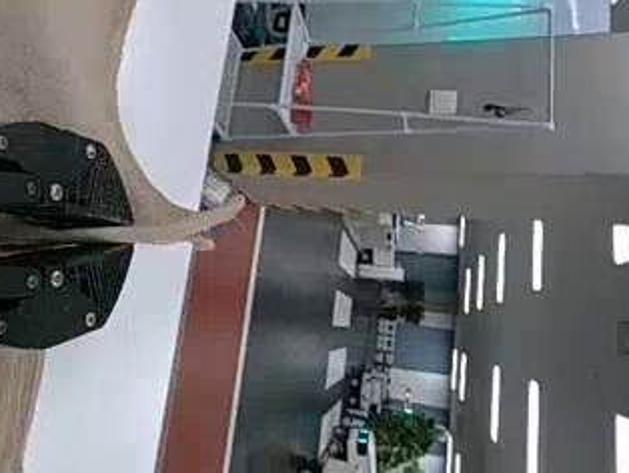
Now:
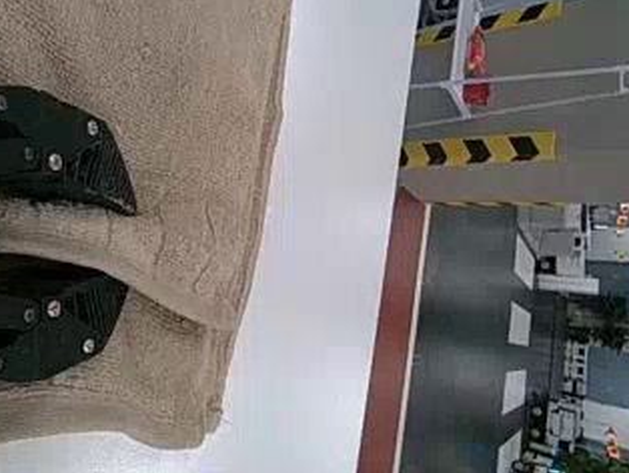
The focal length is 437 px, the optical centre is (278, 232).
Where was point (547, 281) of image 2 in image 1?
[366, 270]
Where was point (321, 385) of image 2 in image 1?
[118, 418]
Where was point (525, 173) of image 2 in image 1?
[340, 187]
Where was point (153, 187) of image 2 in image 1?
out of view
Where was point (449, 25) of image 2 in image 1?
[283, 48]
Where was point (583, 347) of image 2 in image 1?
[392, 324]
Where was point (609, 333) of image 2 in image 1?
[411, 311]
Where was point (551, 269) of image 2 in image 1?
[369, 260]
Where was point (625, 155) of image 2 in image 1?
[409, 179]
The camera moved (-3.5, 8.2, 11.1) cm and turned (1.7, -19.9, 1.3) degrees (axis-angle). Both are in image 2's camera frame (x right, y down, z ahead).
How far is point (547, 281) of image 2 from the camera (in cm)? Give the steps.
Match in image 1: (366, 270)
Lens distortion: small
Corrected for the turn = (366, 270) rotated by (-1.7, 19.9, -1.3) degrees = (545, 286)
Shift in y = 286 - 281 = 5 px, too small to triangulate
Depth by eye: about 772.8 cm
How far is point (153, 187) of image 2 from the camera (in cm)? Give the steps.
Match in image 1: out of view, so can't triangulate
Depth by eye: about 21.9 cm
